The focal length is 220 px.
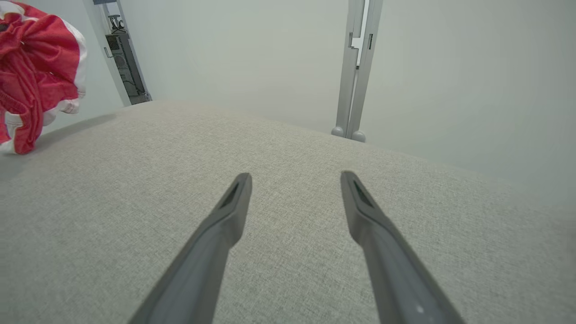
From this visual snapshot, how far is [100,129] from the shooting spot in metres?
0.40

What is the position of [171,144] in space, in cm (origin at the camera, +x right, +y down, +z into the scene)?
(-17.5, -2.6, 33.4)

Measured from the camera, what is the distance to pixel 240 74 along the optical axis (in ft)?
2.62

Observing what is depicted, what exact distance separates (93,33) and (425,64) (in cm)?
104.7

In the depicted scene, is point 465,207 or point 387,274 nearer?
point 387,274

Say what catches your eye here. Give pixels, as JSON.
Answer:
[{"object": "garment", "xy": [36, 67]}]

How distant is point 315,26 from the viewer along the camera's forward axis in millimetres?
596

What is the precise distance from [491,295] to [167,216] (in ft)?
0.90

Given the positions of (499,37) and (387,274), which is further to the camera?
(499,37)

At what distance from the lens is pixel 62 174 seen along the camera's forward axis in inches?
11.14

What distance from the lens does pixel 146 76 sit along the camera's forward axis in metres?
1.09

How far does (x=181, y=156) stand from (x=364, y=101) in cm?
51.3

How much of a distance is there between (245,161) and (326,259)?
0.538ft

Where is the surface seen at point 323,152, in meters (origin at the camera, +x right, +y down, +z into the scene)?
(0.051, -0.012, 0.318)

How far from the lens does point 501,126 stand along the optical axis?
1.615 feet

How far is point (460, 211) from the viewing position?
0.22m

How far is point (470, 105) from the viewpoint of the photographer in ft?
1.66

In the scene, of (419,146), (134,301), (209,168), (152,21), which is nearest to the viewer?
(134,301)
